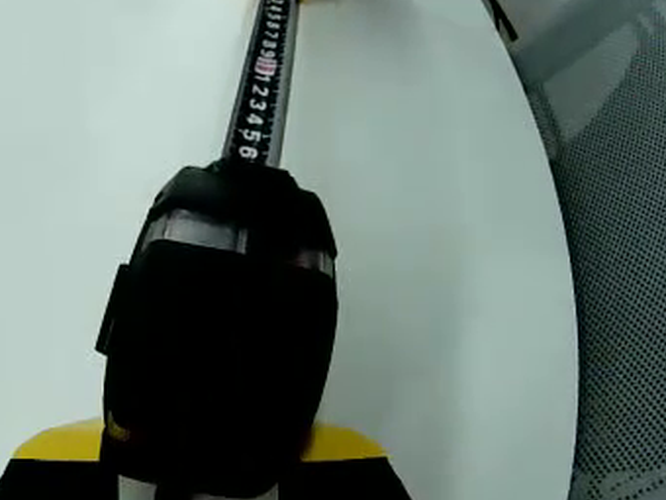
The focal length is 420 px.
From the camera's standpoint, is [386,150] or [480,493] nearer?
[480,493]

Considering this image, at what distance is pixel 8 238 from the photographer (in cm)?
13.7

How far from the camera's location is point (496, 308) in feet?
0.670

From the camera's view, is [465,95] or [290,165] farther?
[465,95]

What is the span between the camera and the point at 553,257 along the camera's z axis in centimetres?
23.5

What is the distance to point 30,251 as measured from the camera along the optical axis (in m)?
0.139

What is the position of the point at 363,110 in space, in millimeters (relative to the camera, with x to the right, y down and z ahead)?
(20, -78, 229)

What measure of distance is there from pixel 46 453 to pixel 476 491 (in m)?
0.176

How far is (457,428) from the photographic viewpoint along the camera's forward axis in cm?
17.2

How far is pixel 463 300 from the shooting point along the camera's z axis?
7.82 inches

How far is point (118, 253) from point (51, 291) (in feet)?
0.106

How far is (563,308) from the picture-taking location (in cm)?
22.2

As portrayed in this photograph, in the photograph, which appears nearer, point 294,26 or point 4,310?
point 4,310

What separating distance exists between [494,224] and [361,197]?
0.085m

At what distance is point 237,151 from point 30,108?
0.115 meters

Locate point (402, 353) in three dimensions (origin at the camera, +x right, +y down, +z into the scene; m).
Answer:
(0.032, 0.045, 0.177)

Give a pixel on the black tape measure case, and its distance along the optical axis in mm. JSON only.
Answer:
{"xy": [216, 310], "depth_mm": 79}

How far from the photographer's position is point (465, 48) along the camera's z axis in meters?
0.304
